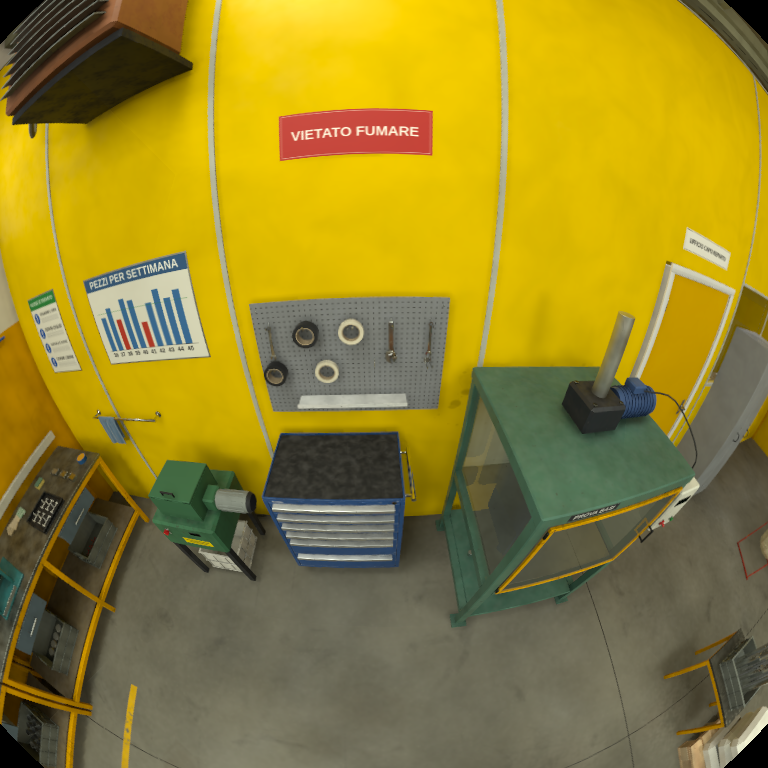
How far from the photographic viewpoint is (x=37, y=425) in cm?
133.2

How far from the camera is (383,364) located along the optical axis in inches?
58.26

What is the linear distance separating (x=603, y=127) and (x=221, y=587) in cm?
354.7

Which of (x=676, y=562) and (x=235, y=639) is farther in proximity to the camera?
(x=676, y=562)

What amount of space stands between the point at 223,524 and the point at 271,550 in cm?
70.1

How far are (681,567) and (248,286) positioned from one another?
383.9cm

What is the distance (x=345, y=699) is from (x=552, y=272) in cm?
258.9

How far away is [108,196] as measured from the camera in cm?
88.0

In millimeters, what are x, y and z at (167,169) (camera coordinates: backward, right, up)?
(-885, -950, 942)

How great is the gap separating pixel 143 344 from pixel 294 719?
2359 mm

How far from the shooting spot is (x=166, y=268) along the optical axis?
3.759 feet

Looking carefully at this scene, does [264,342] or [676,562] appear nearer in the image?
[264,342]

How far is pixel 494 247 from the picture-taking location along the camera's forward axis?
1183mm

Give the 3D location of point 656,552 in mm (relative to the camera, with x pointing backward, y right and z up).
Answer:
(-1662, 2390, -1478)

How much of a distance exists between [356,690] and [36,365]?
329.7cm

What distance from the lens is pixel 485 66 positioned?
718mm

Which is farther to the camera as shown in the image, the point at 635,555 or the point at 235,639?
the point at 635,555

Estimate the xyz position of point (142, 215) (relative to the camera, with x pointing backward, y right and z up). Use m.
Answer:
(-0.981, -1.132, 0.790)

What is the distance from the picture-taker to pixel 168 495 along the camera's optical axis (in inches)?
50.71

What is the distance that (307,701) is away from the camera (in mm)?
1088

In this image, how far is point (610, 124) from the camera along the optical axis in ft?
2.590

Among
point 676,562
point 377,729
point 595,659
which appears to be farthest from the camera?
point 676,562

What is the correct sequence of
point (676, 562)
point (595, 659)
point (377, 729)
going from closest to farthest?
point (377, 729) → point (595, 659) → point (676, 562)
